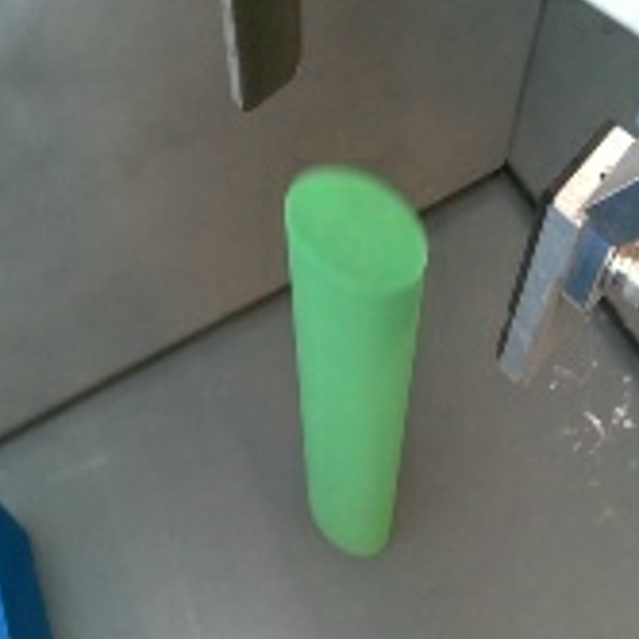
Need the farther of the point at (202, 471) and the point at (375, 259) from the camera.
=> point at (202, 471)
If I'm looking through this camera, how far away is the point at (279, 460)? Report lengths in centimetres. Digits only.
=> 30.1
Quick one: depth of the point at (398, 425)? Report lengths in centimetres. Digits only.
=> 21.1
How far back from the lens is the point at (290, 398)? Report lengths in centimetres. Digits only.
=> 31.7
